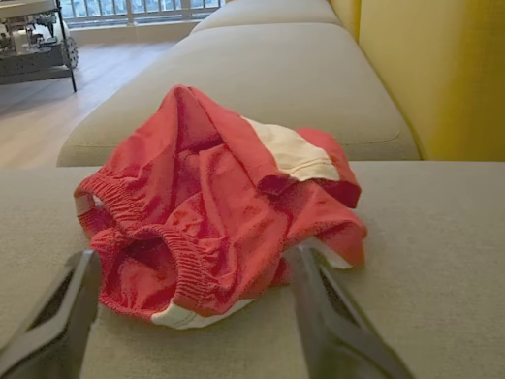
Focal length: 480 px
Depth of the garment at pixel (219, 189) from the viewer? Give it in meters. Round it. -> Around 0.33 m.
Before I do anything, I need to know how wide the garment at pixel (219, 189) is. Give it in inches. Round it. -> Maybe 8 in.
